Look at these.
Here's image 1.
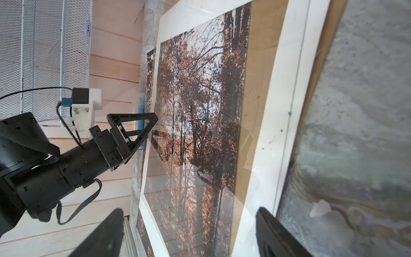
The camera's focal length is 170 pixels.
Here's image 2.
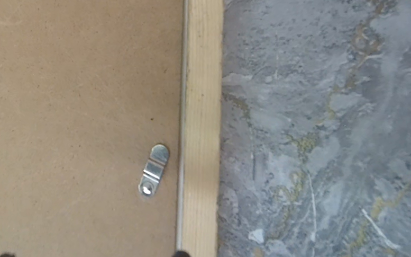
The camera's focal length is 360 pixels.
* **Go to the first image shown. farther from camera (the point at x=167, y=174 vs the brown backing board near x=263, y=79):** the point at x=167, y=174
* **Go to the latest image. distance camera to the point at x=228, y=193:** 175 millimeters
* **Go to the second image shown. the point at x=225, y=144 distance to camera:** 174 millimeters
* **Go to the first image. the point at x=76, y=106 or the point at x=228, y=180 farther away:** the point at x=76, y=106
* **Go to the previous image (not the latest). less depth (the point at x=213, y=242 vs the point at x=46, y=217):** the point at x=213, y=242
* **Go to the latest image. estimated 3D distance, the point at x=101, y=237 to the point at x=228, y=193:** 64 millimeters
